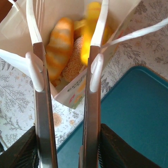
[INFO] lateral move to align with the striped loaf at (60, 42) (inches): 0.5 left
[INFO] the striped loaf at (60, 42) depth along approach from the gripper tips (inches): 7.9
